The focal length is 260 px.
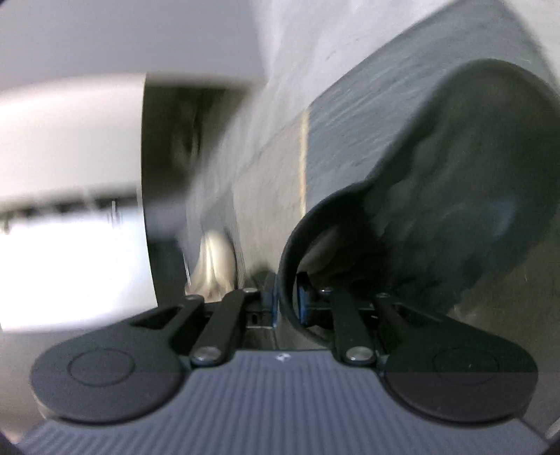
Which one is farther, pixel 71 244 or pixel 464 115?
pixel 71 244

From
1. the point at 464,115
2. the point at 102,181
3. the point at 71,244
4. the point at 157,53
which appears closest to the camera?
the point at 464,115

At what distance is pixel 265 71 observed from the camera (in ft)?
1.12

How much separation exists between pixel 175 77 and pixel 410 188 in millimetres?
322

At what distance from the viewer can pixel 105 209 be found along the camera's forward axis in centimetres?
83.2

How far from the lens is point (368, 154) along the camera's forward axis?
0.666ft

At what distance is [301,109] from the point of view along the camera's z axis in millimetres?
280

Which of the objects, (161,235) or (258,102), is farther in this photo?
(161,235)

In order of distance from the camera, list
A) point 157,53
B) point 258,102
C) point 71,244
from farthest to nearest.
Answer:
point 71,244, point 258,102, point 157,53

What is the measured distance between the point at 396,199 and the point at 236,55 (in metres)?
0.33

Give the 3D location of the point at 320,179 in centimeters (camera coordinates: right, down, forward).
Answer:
(3.7, -4.0, 26.0)

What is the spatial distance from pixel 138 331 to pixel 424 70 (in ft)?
0.70

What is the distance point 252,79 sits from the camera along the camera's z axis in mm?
345

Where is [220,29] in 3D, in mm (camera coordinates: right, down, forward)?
(-106, -313, 338)

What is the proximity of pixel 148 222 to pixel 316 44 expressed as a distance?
0.92 m

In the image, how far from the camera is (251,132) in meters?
0.40

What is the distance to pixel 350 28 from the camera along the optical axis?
0.20 meters

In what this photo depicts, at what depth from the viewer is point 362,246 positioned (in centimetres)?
17.5

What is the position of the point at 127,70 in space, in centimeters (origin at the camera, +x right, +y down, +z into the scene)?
(-21.0, -19.8, 25.8)

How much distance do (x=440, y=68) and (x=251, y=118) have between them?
31.5cm

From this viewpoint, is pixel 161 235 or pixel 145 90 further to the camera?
pixel 161 235

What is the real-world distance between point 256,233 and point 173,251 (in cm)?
86.5

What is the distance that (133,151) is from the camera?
0.42 meters
